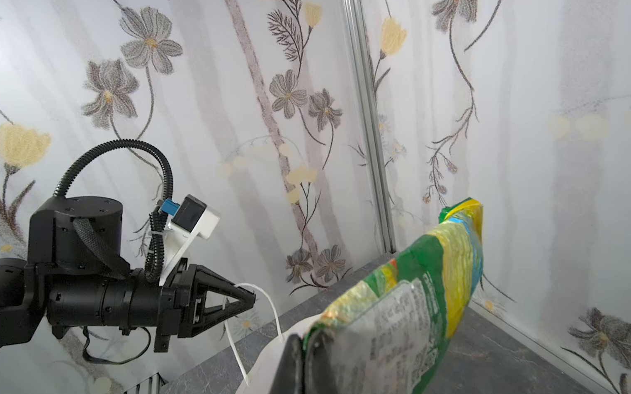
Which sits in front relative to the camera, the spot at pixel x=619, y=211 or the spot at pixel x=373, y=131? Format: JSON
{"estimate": "spot at pixel x=619, y=211"}

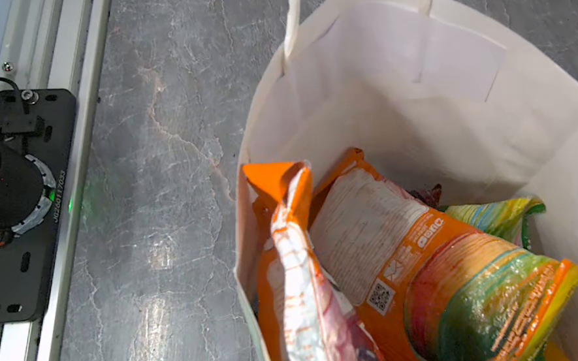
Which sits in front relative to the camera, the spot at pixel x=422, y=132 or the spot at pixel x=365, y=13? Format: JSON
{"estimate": "spot at pixel x=365, y=13"}

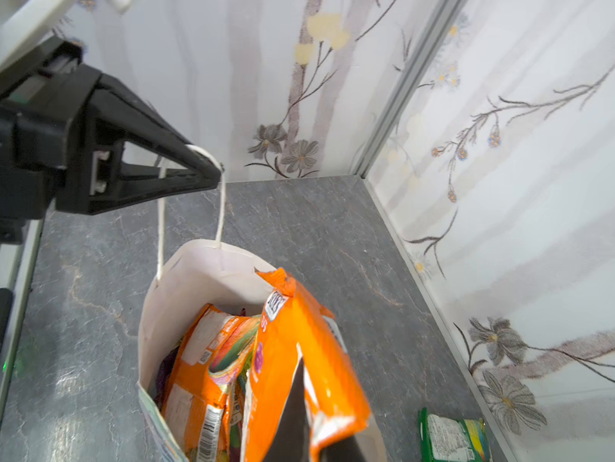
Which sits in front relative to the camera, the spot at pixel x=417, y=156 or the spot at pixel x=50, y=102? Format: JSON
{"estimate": "spot at pixel x=50, y=102"}

